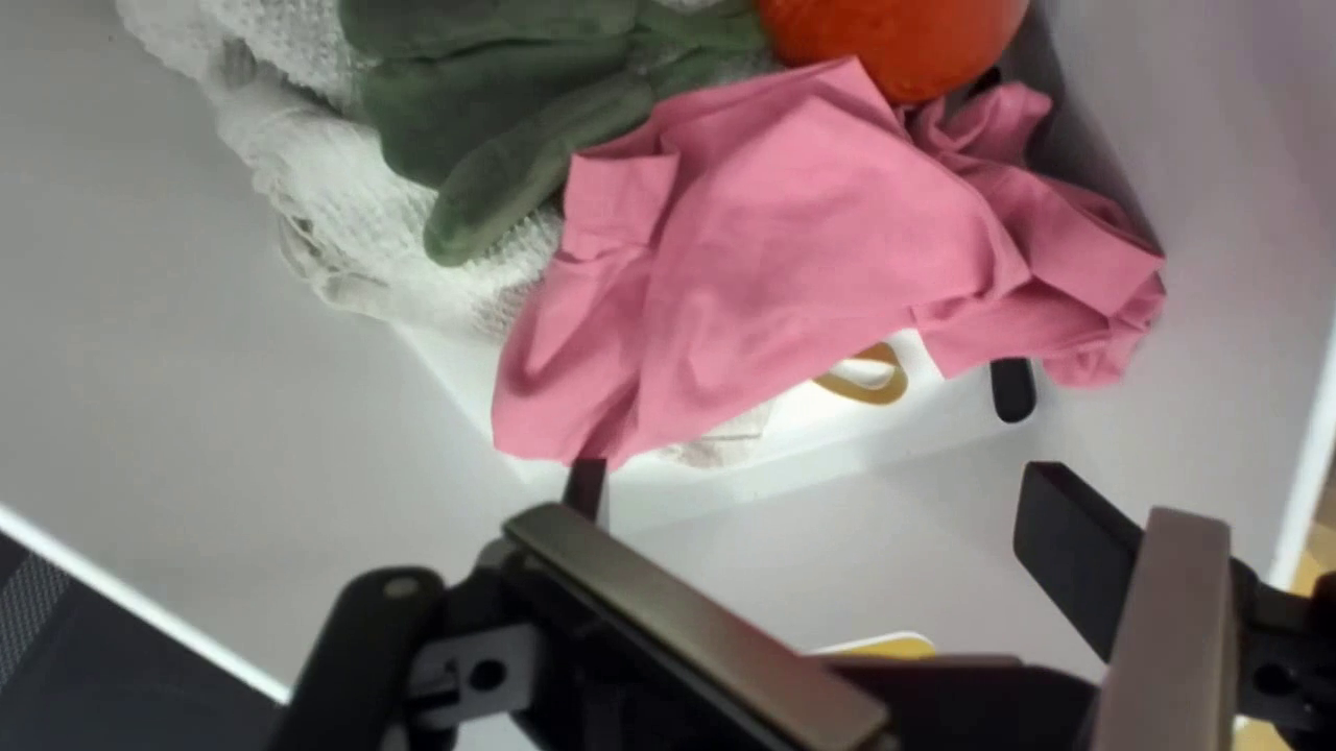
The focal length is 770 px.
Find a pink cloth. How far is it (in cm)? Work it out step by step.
Position in the image: (771, 260)
Opposite edges: (528, 298), (1108, 199)
Size in pixels = √((1108 - 528)² + (298 - 199)²) = 588 px
Physical size ≈ 17.8 cm
Depth = focal length × physical size / size in pixels = 770 × 17.8 / 588 = 23.3 cm
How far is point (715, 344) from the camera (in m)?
0.237
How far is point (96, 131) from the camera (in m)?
0.224
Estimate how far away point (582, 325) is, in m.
0.231
